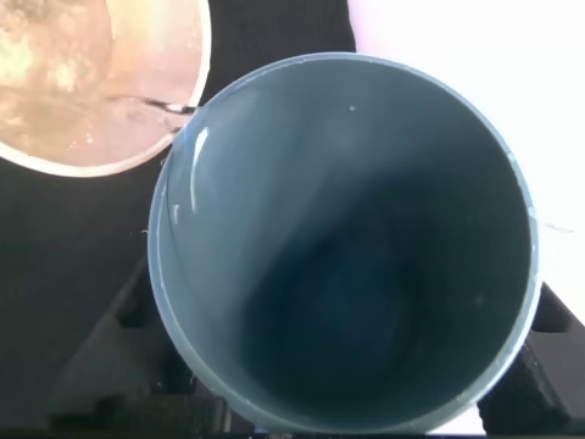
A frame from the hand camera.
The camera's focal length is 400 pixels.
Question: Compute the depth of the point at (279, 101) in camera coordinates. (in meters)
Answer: about 0.091m

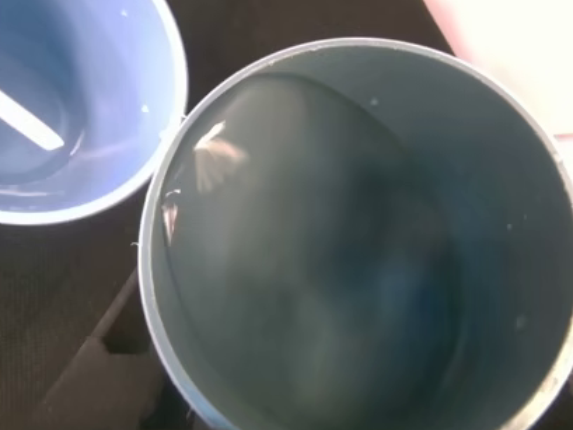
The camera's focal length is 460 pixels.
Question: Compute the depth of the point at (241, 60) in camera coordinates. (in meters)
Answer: about 0.262m

